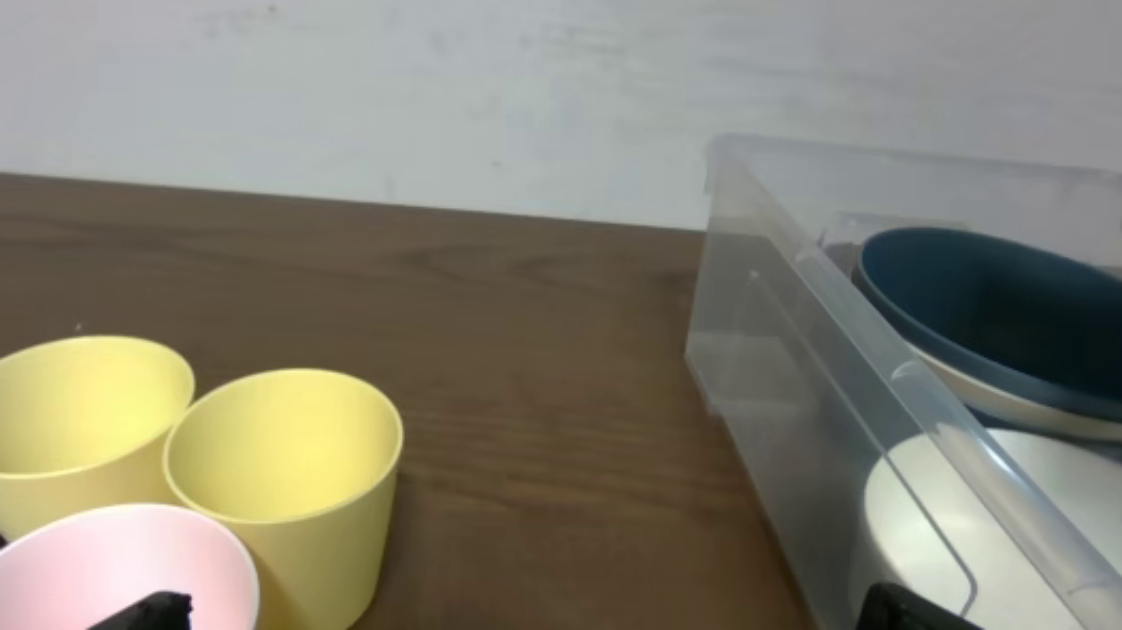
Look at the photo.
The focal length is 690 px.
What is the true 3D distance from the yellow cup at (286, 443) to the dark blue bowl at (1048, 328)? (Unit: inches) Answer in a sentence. The distance from the yellow cup at (286, 443) to the dark blue bowl at (1048, 328) is 16.6 in.
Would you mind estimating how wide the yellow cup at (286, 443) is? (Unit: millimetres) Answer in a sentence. A grasp on the yellow cup at (286, 443) requires a jaw opening of about 63 mm.
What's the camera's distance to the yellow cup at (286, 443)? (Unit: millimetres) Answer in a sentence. Looking through the camera, the yellow cup at (286, 443) is about 274 mm away.
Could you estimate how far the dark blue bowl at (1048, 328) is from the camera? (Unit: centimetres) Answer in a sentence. The z-distance from the camera to the dark blue bowl at (1048, 328) is 39.5 cm.
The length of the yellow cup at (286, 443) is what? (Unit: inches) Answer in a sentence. Measured along its longest side, the yellow cup at (286, 443) is about 3.7 in.
